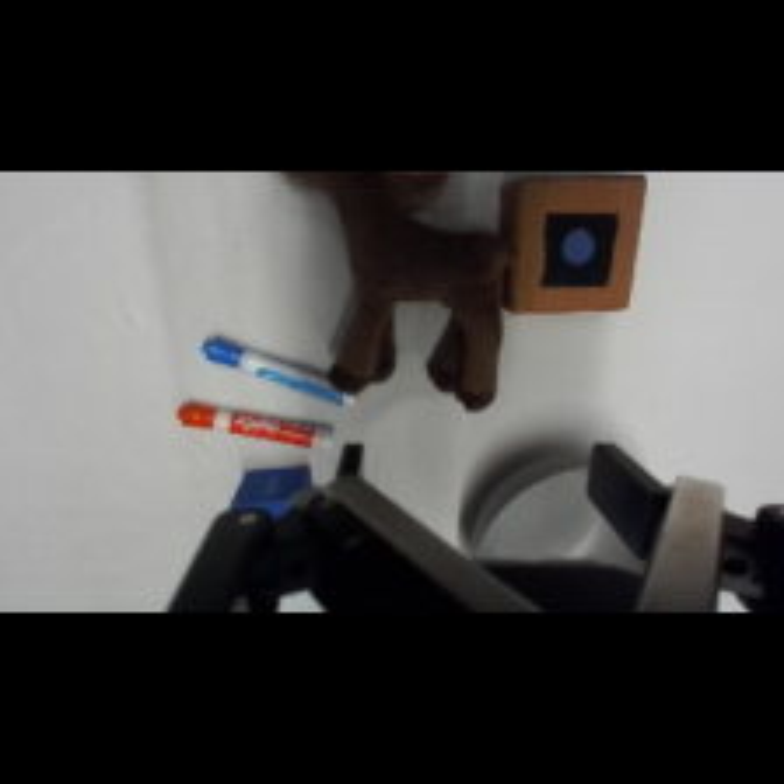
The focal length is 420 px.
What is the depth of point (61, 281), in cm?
30.7
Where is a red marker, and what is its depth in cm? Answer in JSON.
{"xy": [201, 418], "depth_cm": 33.5}
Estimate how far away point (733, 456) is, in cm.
39.9
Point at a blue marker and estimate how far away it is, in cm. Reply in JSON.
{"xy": [222, 351], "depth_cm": 32.0}
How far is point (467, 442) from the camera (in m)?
0.373
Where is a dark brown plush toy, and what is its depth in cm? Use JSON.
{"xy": [397, 257], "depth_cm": 26.8}
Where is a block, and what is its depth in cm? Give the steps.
Pixel: (575, 239)
Endpoints: (516, 245), (635, 245)
Size in the image = 635 - 516 = 119 px
True size: about 8.3 cm
Distance = focal length * true size / size in the image = 420 * 8.3 / 119 = 29.3 cm
